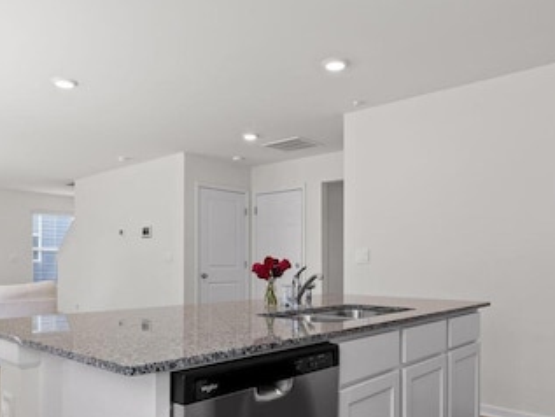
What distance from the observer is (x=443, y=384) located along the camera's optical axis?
216 centimetres

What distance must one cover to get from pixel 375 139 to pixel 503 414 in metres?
2.32

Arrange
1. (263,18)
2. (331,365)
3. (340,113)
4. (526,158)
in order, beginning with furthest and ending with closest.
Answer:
(340,113) > (526,158) > (263,18) > (331,365)

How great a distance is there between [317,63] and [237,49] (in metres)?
0.56

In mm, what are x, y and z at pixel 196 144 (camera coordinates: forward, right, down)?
(5623, -896, -675)

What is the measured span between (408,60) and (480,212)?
3.81 feet

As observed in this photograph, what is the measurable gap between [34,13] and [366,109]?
258 cm

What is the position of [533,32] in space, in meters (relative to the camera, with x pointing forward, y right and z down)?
(2.98, 1.45, -0.98)

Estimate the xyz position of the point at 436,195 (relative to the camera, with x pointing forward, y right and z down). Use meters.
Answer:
(3.79, 1.20, -0.08)

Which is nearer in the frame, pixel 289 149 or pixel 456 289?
pixel 456 289

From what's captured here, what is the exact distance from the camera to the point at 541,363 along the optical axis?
316cm

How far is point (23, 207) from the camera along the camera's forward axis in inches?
361

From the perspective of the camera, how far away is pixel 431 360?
2079 mm

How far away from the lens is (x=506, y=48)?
317cm

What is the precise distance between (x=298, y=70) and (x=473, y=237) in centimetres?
171

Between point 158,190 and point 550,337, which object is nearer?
point 550,337

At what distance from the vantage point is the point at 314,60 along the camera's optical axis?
3409 mm

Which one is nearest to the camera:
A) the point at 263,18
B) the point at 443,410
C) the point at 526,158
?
the point at 443,410

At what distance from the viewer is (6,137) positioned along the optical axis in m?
5.30

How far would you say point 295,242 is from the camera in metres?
6.12

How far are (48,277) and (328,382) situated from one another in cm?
955

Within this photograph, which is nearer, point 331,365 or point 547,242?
point 331,365

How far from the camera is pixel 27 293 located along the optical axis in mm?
5001
